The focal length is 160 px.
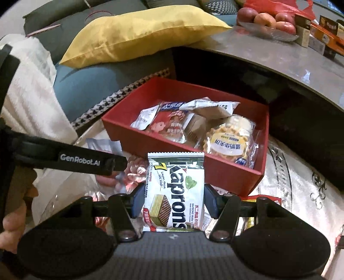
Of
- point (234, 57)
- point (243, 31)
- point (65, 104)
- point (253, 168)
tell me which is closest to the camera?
point (253, 168)

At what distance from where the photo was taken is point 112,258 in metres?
0.042

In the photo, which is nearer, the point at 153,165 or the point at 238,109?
the point at 153,165

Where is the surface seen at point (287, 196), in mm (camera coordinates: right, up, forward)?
(199, -81, 221)

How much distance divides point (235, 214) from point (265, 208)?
0.018 meters

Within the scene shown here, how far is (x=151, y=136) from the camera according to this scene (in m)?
0.233

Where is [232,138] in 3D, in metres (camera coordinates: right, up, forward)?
(0.093, 0.018, 0.242)

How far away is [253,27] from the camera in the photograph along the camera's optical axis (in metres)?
0.353

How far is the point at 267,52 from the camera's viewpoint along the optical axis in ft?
0.863

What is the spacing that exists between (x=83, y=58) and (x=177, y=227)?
15.87 inches

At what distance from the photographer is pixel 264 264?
0.036 metres

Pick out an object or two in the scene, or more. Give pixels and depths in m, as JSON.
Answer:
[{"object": "yellow cushion", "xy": [138, 32], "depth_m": 0.265}, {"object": "red box", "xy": [178, 144], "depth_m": 0.221}, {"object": "grey table", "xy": [279, 56], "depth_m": 0.251}]

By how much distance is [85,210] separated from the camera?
0.230 ft

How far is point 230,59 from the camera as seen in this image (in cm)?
26.5

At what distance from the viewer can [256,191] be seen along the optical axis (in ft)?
0.781

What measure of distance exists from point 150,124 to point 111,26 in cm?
26.1

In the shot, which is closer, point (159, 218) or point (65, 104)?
point (159, 218)

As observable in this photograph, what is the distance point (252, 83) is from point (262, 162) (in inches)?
6.73
